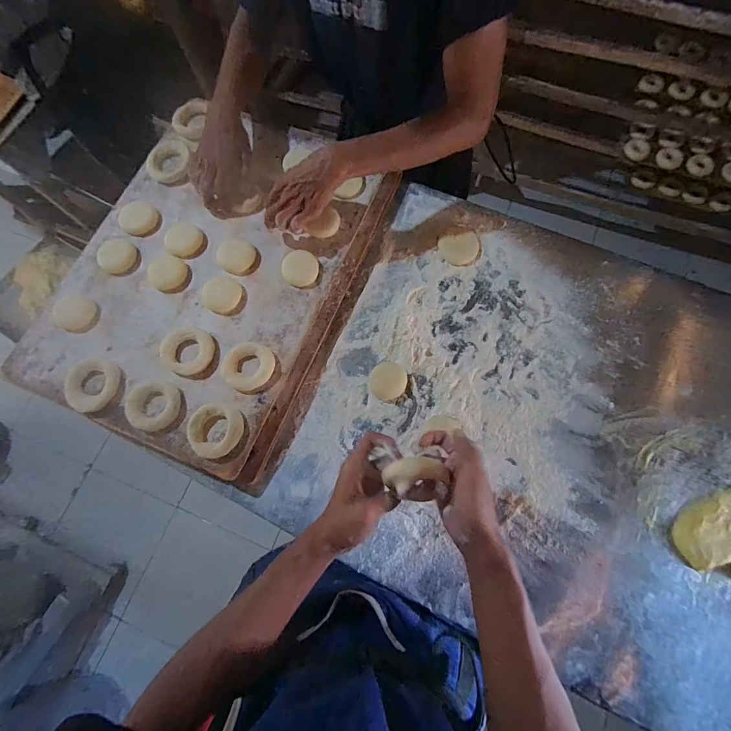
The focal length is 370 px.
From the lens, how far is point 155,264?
1.968 feet

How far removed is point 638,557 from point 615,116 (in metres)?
1.466

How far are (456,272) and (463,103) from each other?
0.781ft

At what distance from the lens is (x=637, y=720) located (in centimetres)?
45.6

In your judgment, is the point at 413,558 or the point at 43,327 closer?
the point at 413,558

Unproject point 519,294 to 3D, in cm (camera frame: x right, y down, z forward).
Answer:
(25.6, -11.8, 61.8)

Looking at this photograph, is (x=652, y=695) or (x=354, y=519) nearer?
(x=354, y=519)

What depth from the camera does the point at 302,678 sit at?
0.363 metres

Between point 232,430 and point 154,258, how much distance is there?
0.317 metres

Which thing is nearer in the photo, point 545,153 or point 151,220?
point 151,220

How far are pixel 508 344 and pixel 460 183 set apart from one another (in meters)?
0.386

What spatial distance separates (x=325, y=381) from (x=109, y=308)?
0.367 meters

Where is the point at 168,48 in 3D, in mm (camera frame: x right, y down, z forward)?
(-682, -1096, 1288)

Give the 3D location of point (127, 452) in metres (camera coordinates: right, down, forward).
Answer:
(-0.971, 0.355, 1.519)

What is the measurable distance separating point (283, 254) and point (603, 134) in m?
1.415

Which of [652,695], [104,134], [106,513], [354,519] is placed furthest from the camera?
[106,513]

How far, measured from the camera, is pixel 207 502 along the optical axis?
148.6 cm

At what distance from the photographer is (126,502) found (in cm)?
148.1

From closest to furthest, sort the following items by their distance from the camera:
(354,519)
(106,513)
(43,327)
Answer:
(354,519)
(43,327)
(106,513)

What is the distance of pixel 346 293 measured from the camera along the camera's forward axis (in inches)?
24.57

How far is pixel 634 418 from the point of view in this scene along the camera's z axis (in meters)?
0.548

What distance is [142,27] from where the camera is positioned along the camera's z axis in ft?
3.879

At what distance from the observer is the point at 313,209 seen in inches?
22.23
